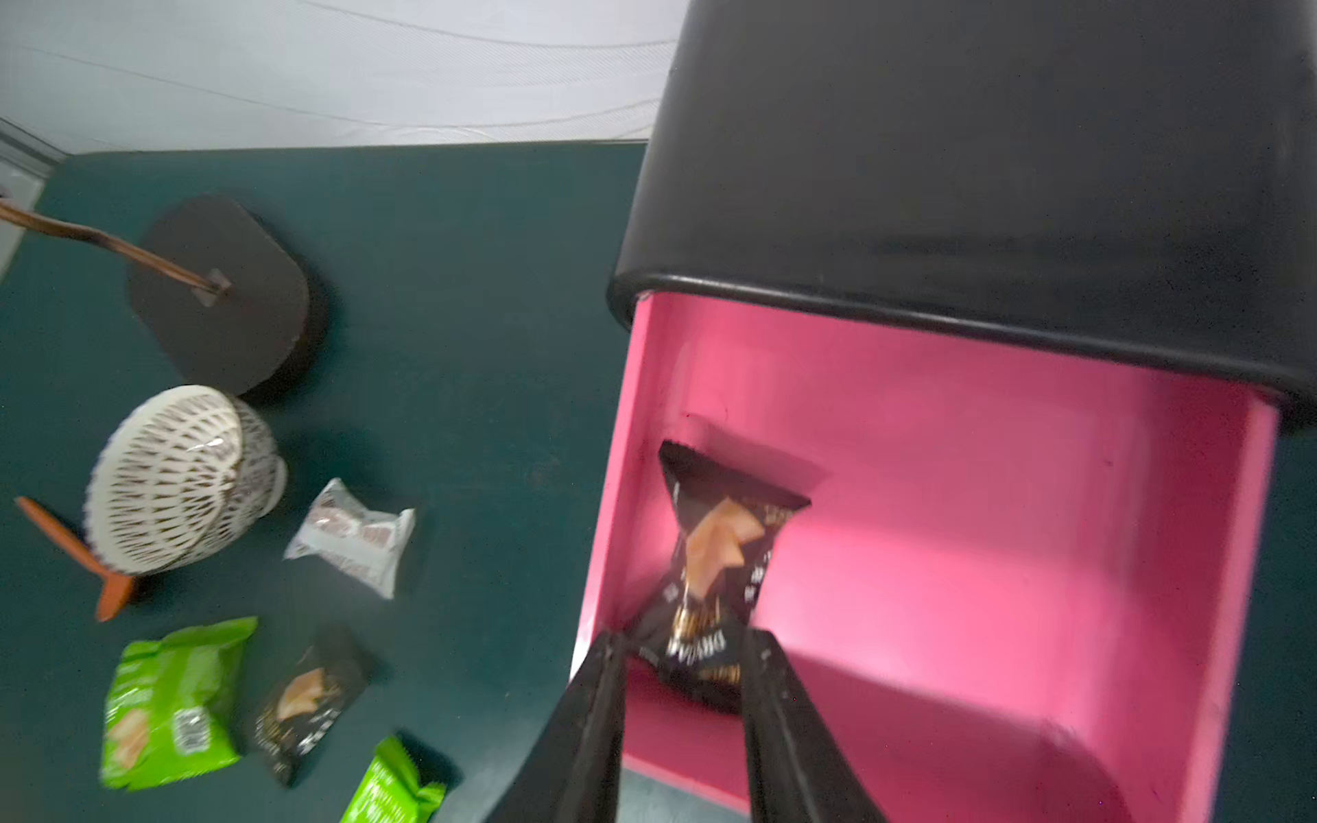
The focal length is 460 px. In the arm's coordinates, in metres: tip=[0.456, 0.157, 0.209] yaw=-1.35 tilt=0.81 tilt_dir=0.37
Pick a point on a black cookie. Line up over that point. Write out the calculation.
Black cookie: pixel (721, 564)
Spot straight below the gripper: (700, 629)
Gap right in the picture ≈ 0.009 m
Gap up in the picture ≈ 0.021 m
Picture right, in the arm's axes = (cos(yaw), sin(yaw)) = (cos(-1.35), sin(-1.35)) = (0.219, -0.976)
Picture up, in the arm's axes = (-sin(yaw), cos(yaw)) = (0.976, 0.219)
Move = gap right × picture right + gap up × picture up = 0.009 × (0.219, -0.976) + 0.021 × (0.976, 0.219) = (0.022, -0.004) m
Goal = tip + move = (0.456, 0.157) + (0.022, -0.004) = (0.478, 0.153) m
Length of the move = √(0.022² + (-0.004)²) = 0.022 m
Lined up before moving (within 0.02 m)? 0.022 ≥ 0.02, so no
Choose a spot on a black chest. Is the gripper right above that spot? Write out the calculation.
Black chest: pixel (960, 144)
Spot straight below the gripper: (700, 629)
Gap right in the picture ≈ 0.087 m
Gap up in the picture ≈ 0.134 m
Picture right, in the arm's axes = (cos(yaw), sin(yaw)) = (cos(-1.35), sin(-1.35)) = (0.219, -0.976)
Picture up, in the arm's axes = (-sin(yaw), cos(yaw)) = (0.976, 0.219)
Move = gap right × picture right + gap up × picture up = 0.087 × (0.219, -0.976) + 0.134 × (0.976, 0.219) = (0.150, -0.056) m
Goal = tip + move = (0.456, 0.157) + (0.150, -0.056) = (0.606, 0.101) m
Length of the move = √(0.150² + (-0.056)²) = 0.160 m
Lined up (within 0.02 m)? 0.160 ≥ 0.02, so no
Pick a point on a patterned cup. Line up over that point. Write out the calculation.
Patterned cup: pixel (178, 477)
Spot straight below the gripper: (700, 629)
Gap right in the picture ≈ -0.367 m
Gap up in the picture ≈ 0.075 m
Picture right, in the arm's axes = (cos(yaw), sin(yaw)) = (cos(-1.35), sin(-1.35)) = (0.219, -0.976)
Picture up, in the arm's axes = (-sin(yaw), cos(yaw)) = (0.976, 0.219)
Move = gap right × picture right + gap up × picture up = -0.367 × (0.219, -0.976) + 0.075 × (0.976, 0.219) = (-0.007, 0.375) m
Goal = tip + move = (0.456, 0.157) + (-0.007, 0.375) = (0.449, 0.532) m
Length of the move = √((-0.007)² + 0.375²) = 0.375 m
Lined up before moving (within 0.02 m)? 0.375 ≥ 0.02, so no
